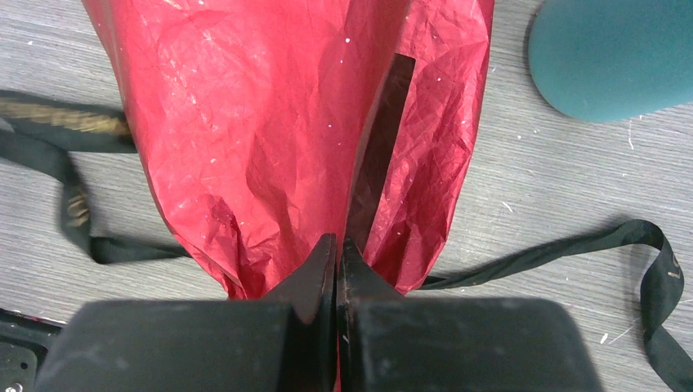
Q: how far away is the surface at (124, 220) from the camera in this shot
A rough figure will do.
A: Roughly 28 centimetres from the viewpoint.
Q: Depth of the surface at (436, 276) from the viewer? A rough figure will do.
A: Maybe 26 centimetres.
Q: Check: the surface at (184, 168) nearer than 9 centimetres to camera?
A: nope
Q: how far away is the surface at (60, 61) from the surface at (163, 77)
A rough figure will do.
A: Close to 15 centimetres.
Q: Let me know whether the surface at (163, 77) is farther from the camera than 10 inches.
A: nope
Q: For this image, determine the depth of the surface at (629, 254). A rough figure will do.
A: Around 25 centimetres.
